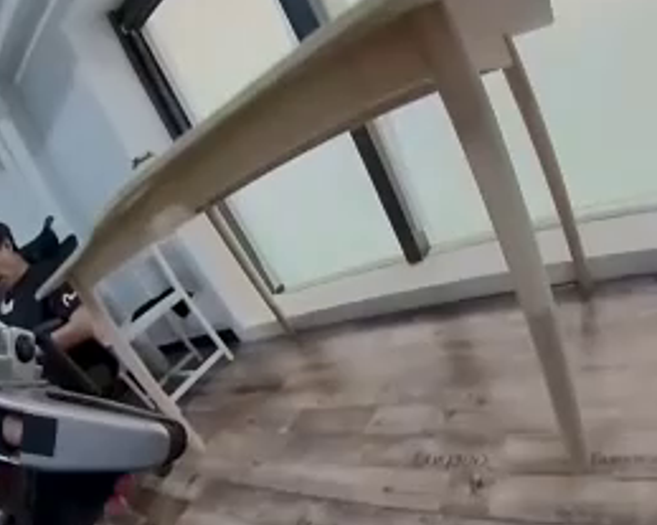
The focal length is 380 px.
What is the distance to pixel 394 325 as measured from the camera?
4.459 feet

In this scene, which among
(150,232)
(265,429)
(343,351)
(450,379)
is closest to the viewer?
(150,232)

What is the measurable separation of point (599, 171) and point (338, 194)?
1069mm

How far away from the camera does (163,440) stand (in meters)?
0.173

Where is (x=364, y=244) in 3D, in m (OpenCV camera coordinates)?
(0.161, -0.084, 1.811)

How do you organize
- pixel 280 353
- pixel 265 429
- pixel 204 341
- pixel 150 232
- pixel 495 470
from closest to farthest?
pixel 495 470 → pixel 150 232 → pixel 265 429 → pixel 280 353 → pixel 204 341

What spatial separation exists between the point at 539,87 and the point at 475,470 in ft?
4.047

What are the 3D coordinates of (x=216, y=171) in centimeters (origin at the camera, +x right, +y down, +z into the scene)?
(-16.5, -13.7, 59.9)

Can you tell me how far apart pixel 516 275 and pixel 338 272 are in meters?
1.499

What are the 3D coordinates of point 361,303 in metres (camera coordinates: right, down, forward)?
(0.127, 0.157, 1.525)

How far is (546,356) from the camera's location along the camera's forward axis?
1.547ft

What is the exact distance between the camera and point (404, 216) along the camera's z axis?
160.5 centimetres

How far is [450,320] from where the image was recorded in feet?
3.962

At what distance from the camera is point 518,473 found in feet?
1.868

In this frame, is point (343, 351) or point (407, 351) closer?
point (407, 351)

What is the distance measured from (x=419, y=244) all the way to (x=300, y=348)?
2.171 ft

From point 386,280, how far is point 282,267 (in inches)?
28.12

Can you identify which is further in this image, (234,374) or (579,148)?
(234,374)

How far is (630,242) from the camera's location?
97.7 centimetres

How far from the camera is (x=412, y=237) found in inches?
63.76

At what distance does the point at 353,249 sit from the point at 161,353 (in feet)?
4.530

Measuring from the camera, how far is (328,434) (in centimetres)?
97.2

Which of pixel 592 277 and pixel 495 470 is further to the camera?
pixel 592 277
